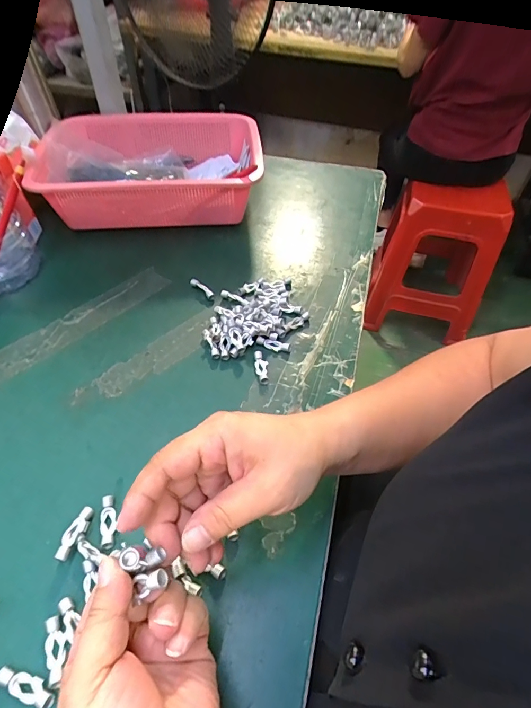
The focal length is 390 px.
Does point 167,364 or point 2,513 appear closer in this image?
point 2,513

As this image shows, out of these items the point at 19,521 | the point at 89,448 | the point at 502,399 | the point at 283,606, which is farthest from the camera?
the point at 89,448

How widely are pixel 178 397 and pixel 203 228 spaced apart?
272 mm

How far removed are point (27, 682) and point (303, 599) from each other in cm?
17.6

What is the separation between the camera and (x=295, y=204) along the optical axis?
588mm

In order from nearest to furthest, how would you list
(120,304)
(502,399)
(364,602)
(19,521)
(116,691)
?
(116,691)
(364,602)
(502,399)
(19,521)
(120,304)

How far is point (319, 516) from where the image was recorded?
30.3 centimetres

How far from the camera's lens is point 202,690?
192mm

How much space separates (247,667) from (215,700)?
0.190 ft

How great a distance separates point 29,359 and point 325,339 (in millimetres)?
308

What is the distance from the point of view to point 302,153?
1853 millimetres

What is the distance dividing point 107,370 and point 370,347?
1.141 m

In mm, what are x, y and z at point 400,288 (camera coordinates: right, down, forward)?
(475, -229, 1354)

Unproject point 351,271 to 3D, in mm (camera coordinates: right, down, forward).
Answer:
(109, -105, 493)

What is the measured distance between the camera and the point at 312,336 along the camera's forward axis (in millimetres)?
420

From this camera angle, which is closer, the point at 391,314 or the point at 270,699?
the point at 270,699

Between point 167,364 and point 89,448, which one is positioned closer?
point 89,448

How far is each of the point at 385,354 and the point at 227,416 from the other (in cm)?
124.0

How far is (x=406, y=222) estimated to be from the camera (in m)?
1.153

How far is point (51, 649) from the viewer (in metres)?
0.244

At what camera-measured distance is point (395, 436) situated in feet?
0.880

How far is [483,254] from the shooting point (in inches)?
47.84

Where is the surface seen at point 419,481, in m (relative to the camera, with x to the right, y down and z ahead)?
(0.084, 0.069, 0.209)
